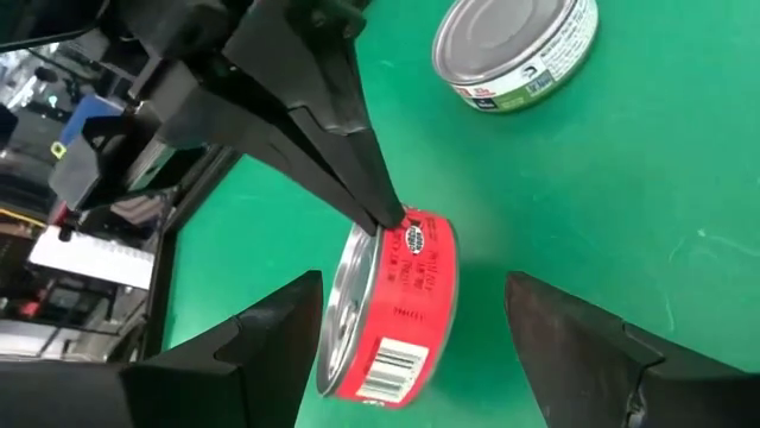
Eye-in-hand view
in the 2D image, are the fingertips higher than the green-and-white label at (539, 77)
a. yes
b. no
b.
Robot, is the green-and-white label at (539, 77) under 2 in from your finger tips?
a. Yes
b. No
b.
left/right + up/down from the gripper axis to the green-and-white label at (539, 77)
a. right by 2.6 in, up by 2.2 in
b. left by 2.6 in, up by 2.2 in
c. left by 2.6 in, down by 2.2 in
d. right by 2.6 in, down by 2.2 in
a.
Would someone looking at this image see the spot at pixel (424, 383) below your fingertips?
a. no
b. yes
b.
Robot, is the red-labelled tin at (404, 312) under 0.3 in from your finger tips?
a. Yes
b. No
b.
